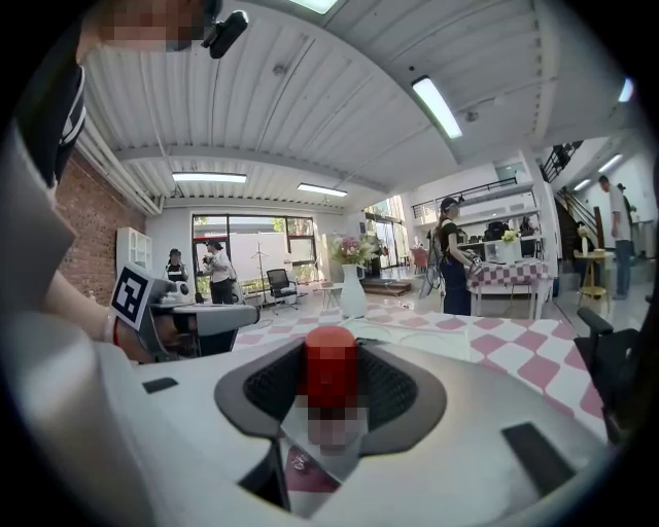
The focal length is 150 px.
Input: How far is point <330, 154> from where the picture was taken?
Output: 2521 millimeters from the camera.
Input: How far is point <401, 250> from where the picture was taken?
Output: 6076 millimeters from the camera.
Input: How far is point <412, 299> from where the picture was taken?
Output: 3135 millimeters from the camera.
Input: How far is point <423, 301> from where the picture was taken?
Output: 2860 millimeters from the camera.
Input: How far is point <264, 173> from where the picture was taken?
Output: 2793 millimeters from the camera.
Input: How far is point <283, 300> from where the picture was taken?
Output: 3974 millimeters from the camera.
